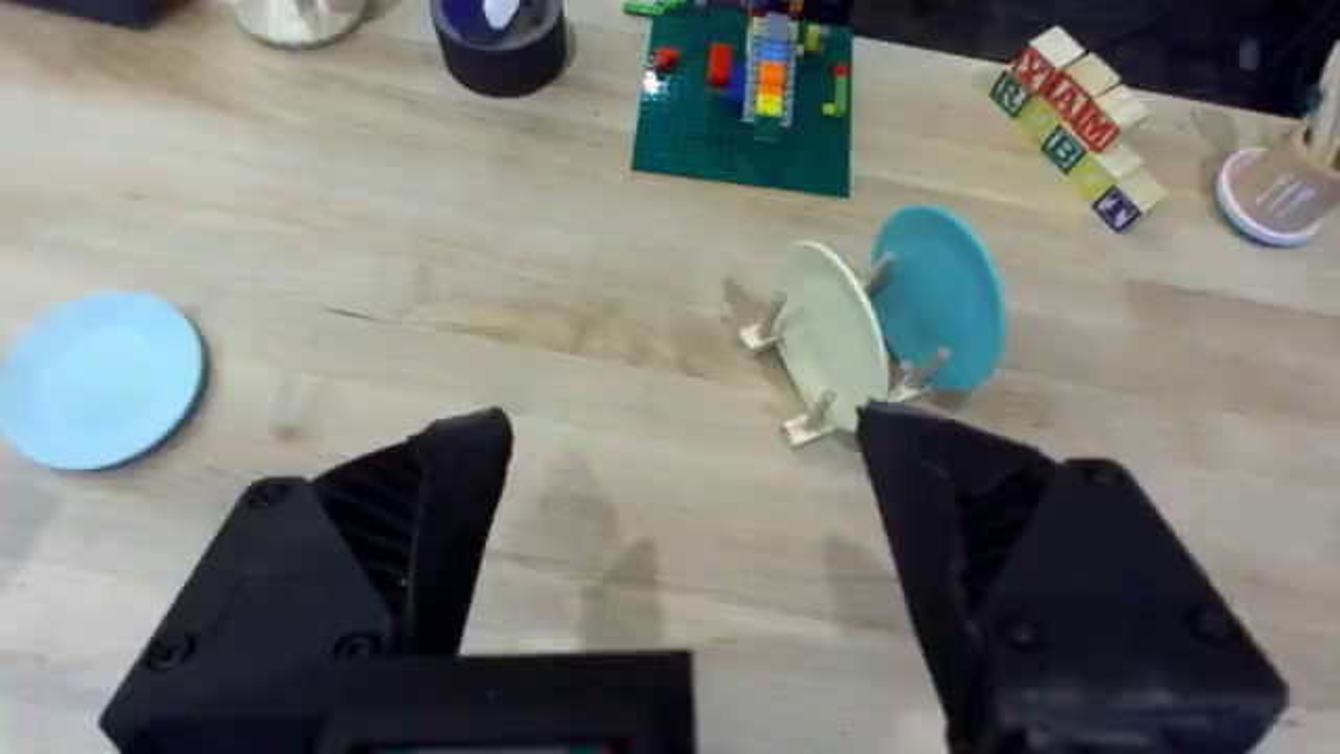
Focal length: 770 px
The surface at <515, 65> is 1.3 inches above the tabletop.
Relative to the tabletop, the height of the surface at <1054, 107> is 1.3 inches.
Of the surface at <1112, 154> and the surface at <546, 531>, the surface at <1112, 154> is higher.
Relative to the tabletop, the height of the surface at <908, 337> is 1.1 inches.
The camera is 18.4 inches above the tabletop.
